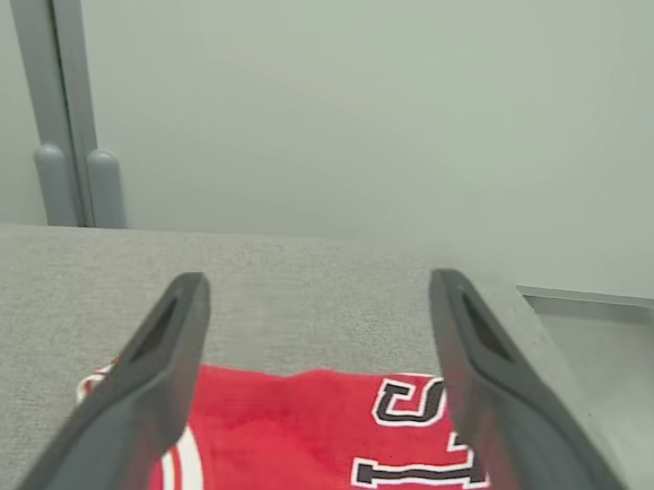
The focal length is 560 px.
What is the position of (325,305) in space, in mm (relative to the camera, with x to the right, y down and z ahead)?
(-1, 43, 395)

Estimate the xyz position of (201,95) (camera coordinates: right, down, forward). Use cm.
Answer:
(-15.6, -18.4, 67.9)

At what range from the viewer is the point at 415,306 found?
0.416 m

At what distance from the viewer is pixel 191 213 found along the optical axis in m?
0.803

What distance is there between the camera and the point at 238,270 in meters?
0.406

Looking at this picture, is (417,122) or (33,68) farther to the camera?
(417,122)

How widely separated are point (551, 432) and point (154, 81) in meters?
0.669

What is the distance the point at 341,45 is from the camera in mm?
660

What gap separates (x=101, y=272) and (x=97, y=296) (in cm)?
2.3

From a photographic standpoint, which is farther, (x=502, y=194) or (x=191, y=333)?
(x=502, y=194)

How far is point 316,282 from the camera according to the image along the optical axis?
16.24 inches

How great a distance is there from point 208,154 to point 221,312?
1.352 feet

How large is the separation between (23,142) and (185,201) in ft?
0.731

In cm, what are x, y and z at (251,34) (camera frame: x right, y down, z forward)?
(-8.8, -24.3, 63.7)

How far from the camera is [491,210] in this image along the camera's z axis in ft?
2.830

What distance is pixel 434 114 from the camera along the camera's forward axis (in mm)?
737

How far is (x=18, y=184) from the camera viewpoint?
2.412ft

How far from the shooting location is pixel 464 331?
9.3cm

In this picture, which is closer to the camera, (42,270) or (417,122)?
(42,270)

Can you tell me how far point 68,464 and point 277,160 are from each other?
2.316 feet

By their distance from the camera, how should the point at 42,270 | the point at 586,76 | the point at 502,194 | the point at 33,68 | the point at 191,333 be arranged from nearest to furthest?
the point at 191,333 < the point at 42,270 < the point at 33,68 < the point at 586,76 < the point at 502,194

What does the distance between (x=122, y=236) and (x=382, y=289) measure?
20.0cm

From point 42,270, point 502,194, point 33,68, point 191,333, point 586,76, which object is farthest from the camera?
point 502,194
